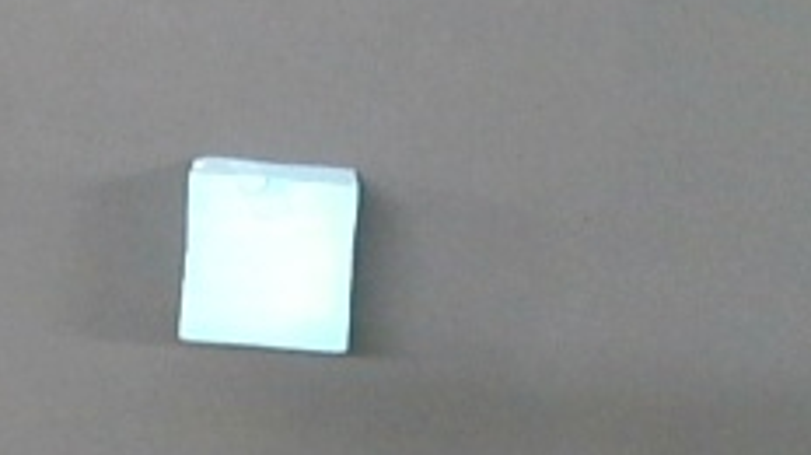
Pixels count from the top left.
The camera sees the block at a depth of 46.5 centimetres.
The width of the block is 5.6 centimetres.
